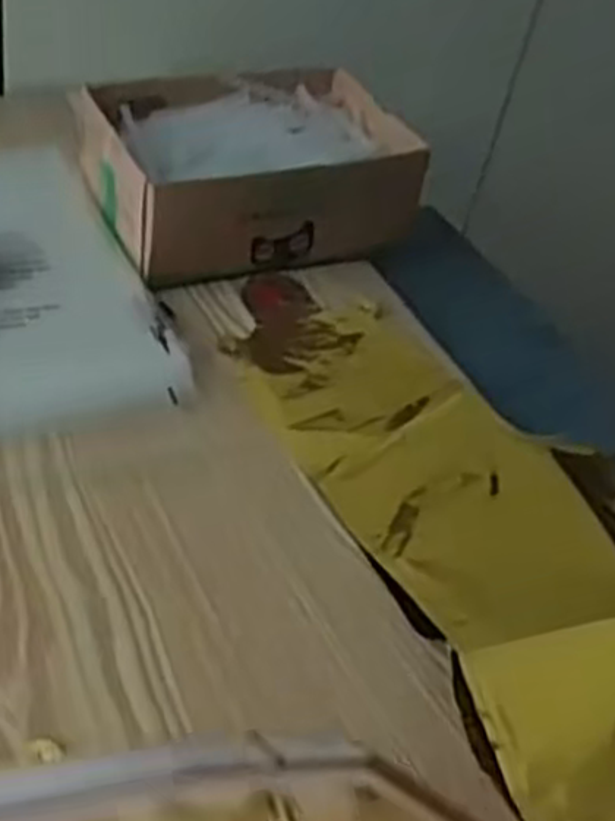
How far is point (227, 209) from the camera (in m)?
0.647
